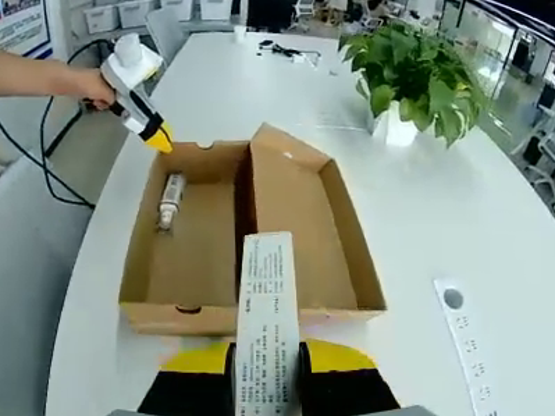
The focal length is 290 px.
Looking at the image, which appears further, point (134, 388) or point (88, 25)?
point (88, 25)

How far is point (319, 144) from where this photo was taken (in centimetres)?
65.9

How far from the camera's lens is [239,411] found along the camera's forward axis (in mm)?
89

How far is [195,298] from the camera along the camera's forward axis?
1.195ft

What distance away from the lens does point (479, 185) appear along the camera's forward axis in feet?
2.076

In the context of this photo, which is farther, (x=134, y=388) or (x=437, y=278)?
(x=437, y=278)

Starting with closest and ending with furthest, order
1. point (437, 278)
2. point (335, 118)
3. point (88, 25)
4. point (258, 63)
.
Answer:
point (437, 278), point (335, 118), point (258, 63), point (88, 25)

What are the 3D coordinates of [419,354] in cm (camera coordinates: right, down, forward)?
(19.7, 19.9, 33.3)

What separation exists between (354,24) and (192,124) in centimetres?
555.3

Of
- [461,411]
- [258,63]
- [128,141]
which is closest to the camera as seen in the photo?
[461,411]

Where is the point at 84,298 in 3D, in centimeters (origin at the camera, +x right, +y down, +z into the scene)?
(-27.3, 12.7, 33.6)

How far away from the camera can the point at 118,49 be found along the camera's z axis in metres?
0.323

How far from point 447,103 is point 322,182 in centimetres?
31.2

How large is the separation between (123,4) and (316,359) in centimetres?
259.1

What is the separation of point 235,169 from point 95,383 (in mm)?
403

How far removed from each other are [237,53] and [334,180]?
0.934 meters

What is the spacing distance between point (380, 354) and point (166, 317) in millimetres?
270

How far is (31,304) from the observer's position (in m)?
0.297

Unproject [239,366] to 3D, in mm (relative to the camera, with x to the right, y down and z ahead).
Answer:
(-15, 63, 104)

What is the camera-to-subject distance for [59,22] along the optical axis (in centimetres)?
141.5

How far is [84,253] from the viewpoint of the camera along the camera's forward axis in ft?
1.267

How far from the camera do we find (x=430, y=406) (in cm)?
27.7

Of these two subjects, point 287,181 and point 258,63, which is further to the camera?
point 258,63
